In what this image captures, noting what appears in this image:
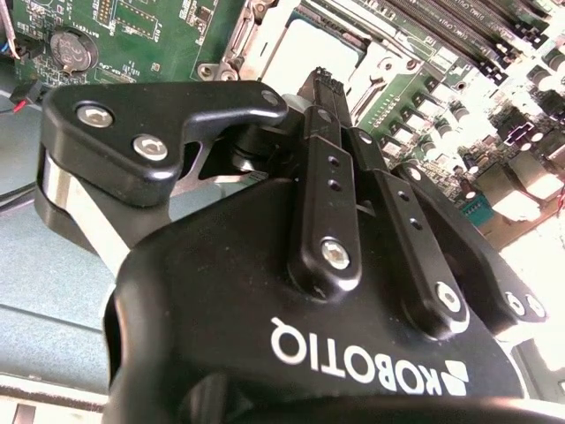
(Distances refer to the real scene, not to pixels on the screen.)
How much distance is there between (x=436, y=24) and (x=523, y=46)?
42 millimetres

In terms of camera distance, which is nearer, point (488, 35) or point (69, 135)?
point (69, 135)

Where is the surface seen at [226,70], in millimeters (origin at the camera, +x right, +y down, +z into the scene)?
(-28, -68, 175)

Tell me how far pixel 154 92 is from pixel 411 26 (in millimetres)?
131

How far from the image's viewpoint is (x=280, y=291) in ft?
0.238

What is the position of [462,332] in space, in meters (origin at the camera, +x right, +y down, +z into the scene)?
(0.044, 0.031, 0.084)

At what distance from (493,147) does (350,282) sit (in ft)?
0.593

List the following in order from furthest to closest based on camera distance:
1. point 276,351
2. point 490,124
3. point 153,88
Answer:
point 490,124, point 153,88, point 276,351

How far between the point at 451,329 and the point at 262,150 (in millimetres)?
85

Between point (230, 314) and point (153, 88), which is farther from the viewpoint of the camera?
point (153, 88)

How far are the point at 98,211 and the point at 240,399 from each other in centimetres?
5.4

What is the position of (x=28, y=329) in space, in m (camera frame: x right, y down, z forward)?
(-0.107, 0.052, 0.146)

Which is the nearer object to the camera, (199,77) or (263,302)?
(263,302)

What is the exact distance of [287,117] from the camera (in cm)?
13.3

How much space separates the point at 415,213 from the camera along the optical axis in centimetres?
10.6

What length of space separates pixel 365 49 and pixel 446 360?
15.0 centimetres

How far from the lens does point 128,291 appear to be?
0.065m

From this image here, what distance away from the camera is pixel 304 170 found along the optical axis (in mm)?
104

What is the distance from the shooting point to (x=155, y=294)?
0.205 feet

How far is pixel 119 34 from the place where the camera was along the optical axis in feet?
0.548

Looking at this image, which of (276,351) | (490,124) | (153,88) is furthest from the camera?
(490,124)

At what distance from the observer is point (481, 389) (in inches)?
2.90

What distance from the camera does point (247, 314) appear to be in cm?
6.5
